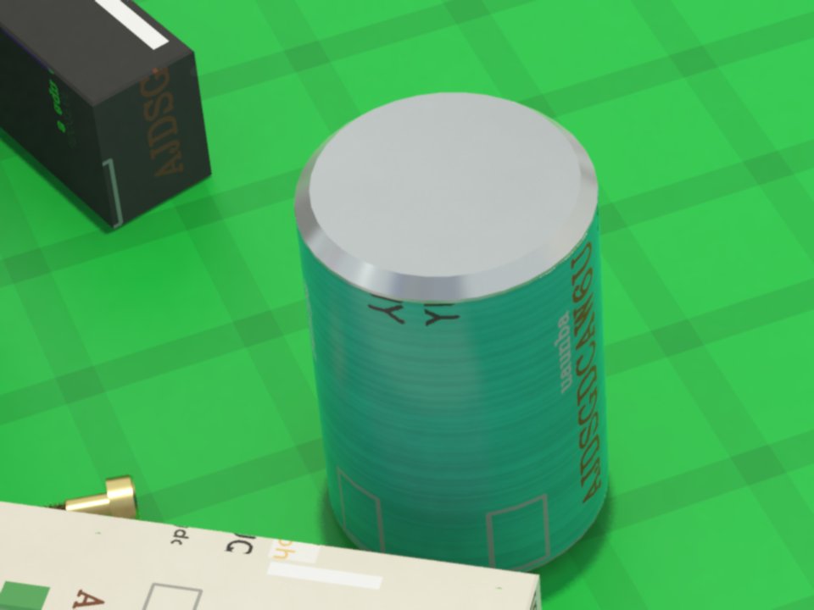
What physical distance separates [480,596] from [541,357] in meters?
0.060

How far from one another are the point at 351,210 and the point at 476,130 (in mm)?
40

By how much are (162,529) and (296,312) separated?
128mm

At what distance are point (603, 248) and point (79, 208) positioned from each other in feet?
0.503

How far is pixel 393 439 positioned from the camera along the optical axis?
84.8 centimetres

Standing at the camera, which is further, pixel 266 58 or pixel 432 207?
pixel 266 58

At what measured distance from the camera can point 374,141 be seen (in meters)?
0.845

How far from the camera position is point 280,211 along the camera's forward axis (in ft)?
3.251

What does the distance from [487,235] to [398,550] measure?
0.102 metres

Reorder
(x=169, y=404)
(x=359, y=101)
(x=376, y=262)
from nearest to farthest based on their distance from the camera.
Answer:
1. (x=376, y=262)
2. (x=169, y=404)
3. (x=359, y=101)

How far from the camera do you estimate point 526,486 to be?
86.0 cm

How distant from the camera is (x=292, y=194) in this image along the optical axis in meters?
0.996

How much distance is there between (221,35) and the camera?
3.442ft

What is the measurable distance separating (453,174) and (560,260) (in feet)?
0.123

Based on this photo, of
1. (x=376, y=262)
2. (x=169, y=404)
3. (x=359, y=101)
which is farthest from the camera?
(x=359, y=101)

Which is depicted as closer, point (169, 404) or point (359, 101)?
point (169, 404)

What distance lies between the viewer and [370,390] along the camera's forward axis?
0.840 metres

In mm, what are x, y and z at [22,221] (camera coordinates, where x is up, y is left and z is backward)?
(24, 111, -995)

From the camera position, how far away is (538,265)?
813 millimetres

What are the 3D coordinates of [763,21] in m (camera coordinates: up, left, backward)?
(0.086, -0.108, -1.037)

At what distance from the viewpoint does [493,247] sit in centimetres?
81.5

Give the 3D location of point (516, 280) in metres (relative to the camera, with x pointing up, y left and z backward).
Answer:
(0.006, -0.026, -0.811)

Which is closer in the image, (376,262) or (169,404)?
(376,262)
